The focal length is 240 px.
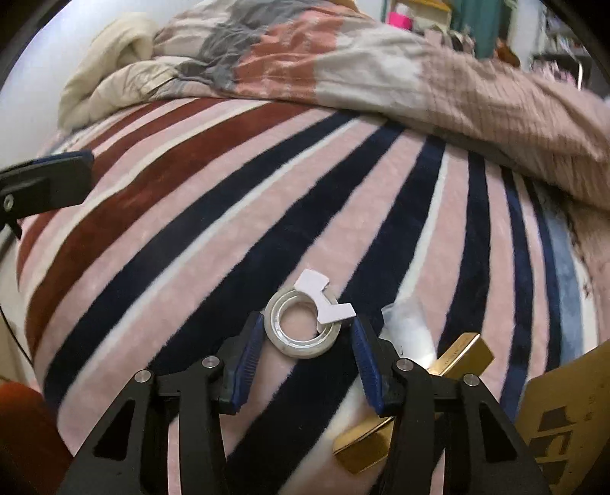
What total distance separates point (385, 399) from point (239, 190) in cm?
17.8

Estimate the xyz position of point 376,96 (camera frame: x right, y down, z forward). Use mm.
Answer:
(102, -231, 261)

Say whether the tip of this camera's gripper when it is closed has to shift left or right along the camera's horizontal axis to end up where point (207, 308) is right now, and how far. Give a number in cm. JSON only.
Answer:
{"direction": "left", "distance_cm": 5.8}

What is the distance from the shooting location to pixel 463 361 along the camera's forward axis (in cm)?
7.8

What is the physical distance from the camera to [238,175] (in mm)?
195

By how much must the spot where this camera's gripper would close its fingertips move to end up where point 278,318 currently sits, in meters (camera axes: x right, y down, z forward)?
(-0.015, -0.005, -0.007)

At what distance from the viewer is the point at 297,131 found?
0.826ft

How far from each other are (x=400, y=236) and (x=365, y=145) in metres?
0.139

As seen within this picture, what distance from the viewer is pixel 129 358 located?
0.338ft

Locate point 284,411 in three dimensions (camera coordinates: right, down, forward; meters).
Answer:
(-0.010, 0.076, 0.100)

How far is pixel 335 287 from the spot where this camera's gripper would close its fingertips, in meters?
0.029

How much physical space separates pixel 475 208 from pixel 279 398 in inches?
9.88

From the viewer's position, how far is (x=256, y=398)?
0.103 meters

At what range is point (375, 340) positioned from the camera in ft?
0.310

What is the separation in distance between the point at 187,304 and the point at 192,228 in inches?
2.39

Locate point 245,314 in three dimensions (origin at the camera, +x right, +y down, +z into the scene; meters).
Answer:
(-0.033, 0.031, 0.129)

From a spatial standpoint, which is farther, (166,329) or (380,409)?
(166,329)

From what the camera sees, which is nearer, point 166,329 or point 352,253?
point 166,329

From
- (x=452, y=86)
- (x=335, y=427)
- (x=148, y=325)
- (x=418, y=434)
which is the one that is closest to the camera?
(x=418, y=434)

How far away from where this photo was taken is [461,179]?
0.227m

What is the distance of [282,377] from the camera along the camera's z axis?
0.363 feet

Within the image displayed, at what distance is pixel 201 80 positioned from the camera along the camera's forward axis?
1.070 feet

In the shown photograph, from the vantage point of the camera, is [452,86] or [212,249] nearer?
[212,249]

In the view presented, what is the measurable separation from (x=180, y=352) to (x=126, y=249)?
0.318 feet

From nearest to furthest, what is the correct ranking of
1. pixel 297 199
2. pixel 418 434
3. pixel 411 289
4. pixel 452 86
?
pixel 418 434 < pixel 411 289 < pixel 297 199 < pixel 452 86

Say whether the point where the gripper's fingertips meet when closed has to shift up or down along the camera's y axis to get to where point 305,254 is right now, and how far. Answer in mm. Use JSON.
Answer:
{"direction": "up", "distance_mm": 40}

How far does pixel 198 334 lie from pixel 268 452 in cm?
7.5
